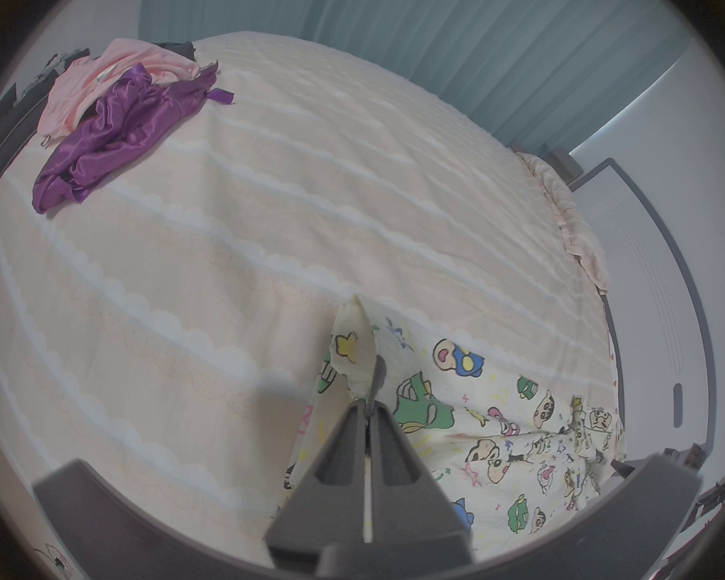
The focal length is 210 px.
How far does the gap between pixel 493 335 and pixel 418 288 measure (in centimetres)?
10.8

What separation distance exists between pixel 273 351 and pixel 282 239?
0.086 meters

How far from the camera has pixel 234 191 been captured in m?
0.157

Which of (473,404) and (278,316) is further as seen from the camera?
(473,404)

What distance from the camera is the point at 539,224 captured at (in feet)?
1.478

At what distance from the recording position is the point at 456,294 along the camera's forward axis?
204mm

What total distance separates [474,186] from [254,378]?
436 mm

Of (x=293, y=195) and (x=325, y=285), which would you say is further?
(x=293, y=195)

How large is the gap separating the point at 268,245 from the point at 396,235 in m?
0.120

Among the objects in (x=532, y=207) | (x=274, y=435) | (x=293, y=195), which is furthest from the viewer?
(x=532, y=207)

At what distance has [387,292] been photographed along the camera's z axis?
17.2 cm

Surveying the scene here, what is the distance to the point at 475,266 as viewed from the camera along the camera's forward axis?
0.779 feet

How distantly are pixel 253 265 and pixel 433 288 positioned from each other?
0.157 meters

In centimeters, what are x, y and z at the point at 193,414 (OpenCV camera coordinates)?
(-10.0, 7.2, 8.9)

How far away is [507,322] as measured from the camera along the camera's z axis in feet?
0.735

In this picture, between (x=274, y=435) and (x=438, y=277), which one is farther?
(x=438, y=277)

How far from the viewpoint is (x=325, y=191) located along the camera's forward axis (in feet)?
0.635

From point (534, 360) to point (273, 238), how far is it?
33.9 centimetres

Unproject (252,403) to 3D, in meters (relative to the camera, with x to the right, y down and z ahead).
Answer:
(-0.066, 0.067, 0.105)

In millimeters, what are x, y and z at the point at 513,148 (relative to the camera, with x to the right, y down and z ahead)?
(1010, -962, 1039)

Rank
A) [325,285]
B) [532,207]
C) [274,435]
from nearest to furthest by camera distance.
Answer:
1. [274,435]
2. [325,285]
3. [532,207]

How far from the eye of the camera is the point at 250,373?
0.366ft

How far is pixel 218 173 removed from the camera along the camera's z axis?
156mm
